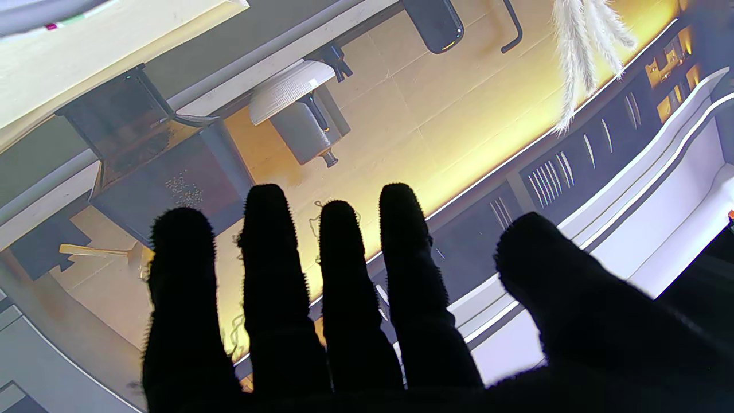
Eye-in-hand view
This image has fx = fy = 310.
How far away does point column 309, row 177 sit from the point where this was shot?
52.0 cm
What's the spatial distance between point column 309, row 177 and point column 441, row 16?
36.5 cm
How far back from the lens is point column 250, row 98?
46.9 cm
